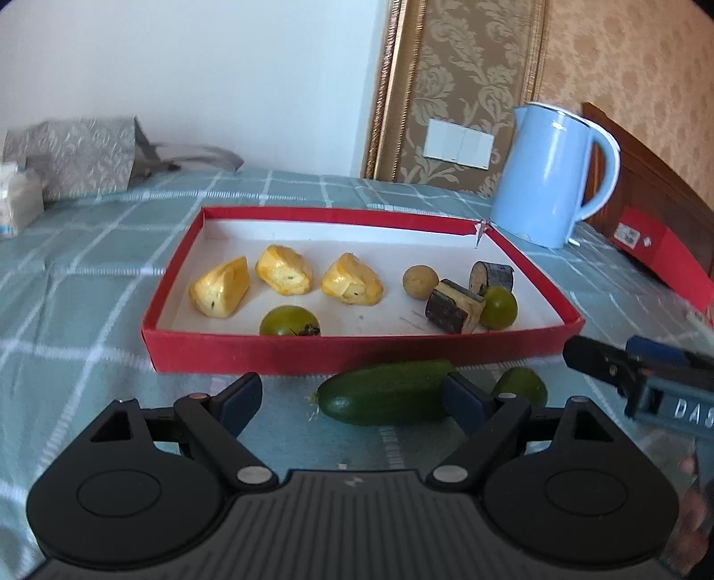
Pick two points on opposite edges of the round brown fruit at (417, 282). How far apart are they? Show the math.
Physical size ≈ 2.9 cm
Endpoints: (409, 295), (428, 266)
Apparent size = √((428 - 409)² + (295 - 266)²) = 35 px
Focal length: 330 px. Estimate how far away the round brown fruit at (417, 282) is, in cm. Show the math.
Distance = focal length × physical size / apparent size = 330 × 2.9 / 35 = 27.3 cm
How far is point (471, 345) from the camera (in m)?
0.199
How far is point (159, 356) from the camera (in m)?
0.162
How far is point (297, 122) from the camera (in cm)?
68.8
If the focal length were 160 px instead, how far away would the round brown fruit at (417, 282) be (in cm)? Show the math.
Distance = focal length × physical size / apparent size = 160 × 2.9 / 35 = 13.3 cm
